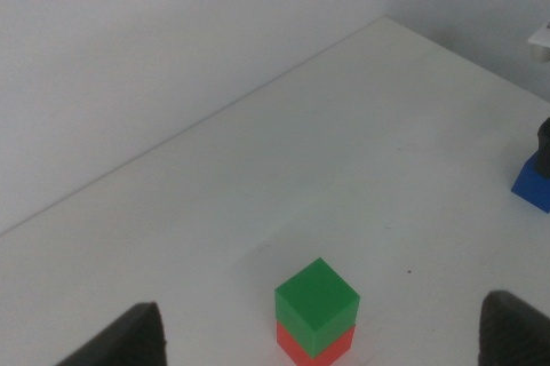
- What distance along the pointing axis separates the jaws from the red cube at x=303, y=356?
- Approximately 286 millimetres.
